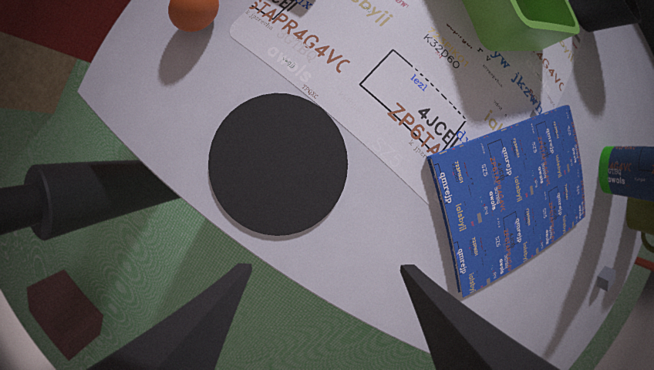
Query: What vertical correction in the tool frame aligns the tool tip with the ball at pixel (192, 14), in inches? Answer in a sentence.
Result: The ball at pixel (192, 14) is 5.9 inches up.
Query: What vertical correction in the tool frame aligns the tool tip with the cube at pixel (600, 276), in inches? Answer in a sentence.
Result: The cube at pixel (600, 276) is 3.8 inches down.
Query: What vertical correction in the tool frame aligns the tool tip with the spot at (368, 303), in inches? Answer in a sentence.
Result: The spot at (368, 303) is 2.6 inches down.
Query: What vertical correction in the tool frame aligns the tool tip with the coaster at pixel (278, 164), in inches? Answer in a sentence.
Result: The coaster at pixel (278, 164) is 1.7 inches up.
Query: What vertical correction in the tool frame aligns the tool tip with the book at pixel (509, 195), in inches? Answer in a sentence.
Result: The book at pixel (509, 195) is 0.8 inches up.
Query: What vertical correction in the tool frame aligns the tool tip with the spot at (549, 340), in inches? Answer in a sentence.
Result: The spot at (549, 340) is 6.9 inches down.
